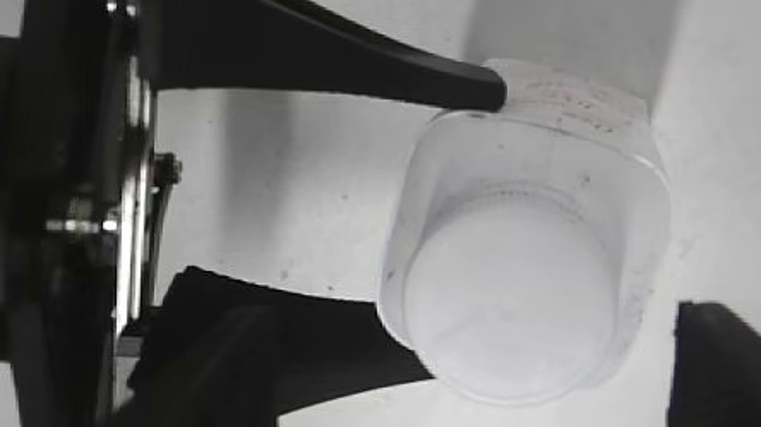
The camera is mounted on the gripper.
Determine how far the end effector tips are from the cap at (504,297). Measure in m.
about 0.022m

